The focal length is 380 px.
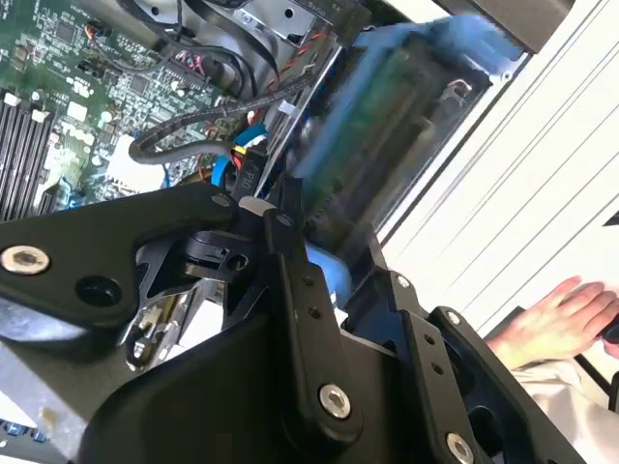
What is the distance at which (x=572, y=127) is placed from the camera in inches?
13.76

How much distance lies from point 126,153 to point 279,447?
0.317 m

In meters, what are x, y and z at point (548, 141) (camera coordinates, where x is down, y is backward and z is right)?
(-0.083, -0.356, 0.226)

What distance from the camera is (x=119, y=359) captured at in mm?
68

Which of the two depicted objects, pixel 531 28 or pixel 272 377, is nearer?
pixel 272 377

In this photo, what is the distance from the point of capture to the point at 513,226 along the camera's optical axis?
0.400 m

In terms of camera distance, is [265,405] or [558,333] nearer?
[265,405]

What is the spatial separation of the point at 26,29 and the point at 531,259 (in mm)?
515

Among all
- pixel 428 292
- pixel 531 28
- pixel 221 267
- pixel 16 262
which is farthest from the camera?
pixel 428 292

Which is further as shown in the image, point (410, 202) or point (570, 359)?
point (570, 359)

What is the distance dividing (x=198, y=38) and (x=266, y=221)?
246 millimetres

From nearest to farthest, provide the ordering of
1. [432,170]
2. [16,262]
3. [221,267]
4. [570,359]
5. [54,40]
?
[16,262] < [221,267] < [432,170] < [54,40] < [570,359]

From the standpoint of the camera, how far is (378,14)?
17.0 centimetres

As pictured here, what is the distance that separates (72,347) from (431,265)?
39.6cm

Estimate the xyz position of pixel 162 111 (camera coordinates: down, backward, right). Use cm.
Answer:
(-9.8, -31.6, -12.0)

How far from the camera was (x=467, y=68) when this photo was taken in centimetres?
17.0

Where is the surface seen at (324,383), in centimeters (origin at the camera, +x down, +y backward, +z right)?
(2.8, -6.9, 0.3)

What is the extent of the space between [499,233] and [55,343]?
0.419 metres

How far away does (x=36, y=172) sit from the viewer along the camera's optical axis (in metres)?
0.331

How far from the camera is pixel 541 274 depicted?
437mm

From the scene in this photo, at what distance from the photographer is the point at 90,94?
0.307 meters

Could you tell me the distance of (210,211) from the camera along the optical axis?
0.342ft

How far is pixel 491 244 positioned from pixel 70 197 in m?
0.418
